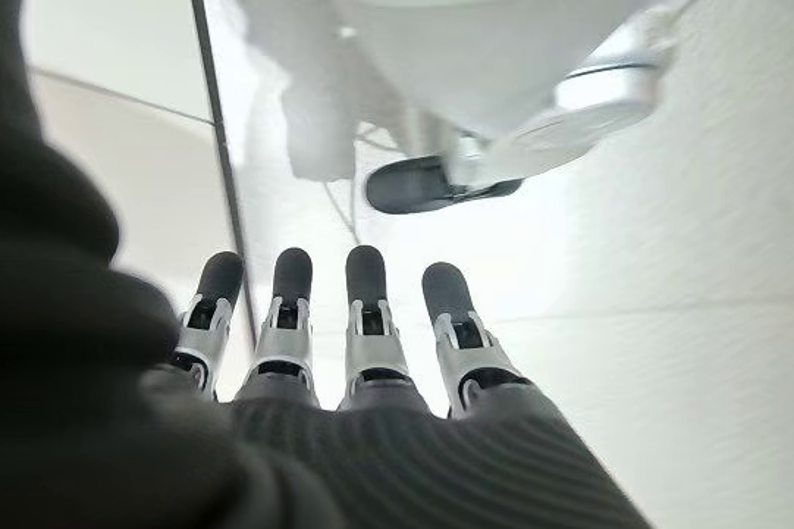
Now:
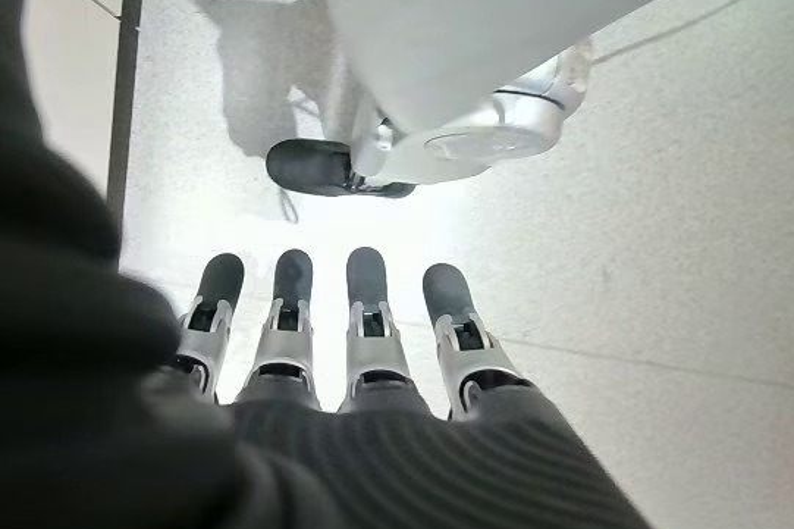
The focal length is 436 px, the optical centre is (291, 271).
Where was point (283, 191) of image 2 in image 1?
[390, 218]
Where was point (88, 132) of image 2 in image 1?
[212, 225]
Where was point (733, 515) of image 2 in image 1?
out of view
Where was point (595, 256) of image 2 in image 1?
[760, 186]
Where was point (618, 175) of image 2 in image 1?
[756, 92]
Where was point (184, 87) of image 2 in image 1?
[274, 157]
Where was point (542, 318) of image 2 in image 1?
[719, 271]
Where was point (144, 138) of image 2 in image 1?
[252, 212]
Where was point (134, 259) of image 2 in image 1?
hidden
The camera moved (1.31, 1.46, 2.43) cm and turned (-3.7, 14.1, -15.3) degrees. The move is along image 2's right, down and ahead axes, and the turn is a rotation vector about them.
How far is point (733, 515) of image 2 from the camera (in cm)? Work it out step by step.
In image 1: out of view, so can't triangulate
Estimated depth: about 55.5 cm
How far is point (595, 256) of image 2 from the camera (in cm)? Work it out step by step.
In image 1: (760, 186)
Lens distortion: too large to triangulate
Estimated depth: about 51.1 cm
